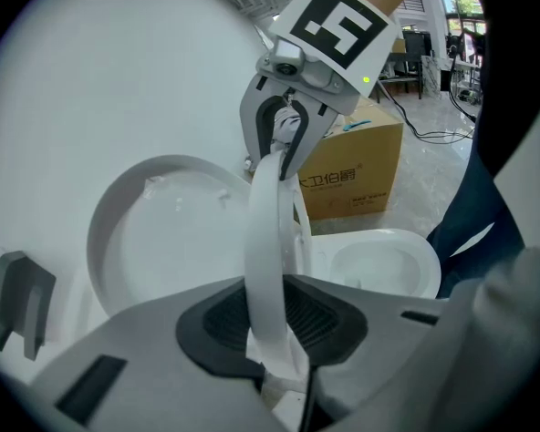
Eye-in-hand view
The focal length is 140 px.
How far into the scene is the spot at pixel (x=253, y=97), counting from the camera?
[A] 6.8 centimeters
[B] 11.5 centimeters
[B] 11.5 centimeters
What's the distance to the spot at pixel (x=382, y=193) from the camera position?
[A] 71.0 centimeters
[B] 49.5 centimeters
[A] 71.0 centimeters
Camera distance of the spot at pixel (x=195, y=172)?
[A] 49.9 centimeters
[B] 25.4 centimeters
[B] 25.4 centimeters
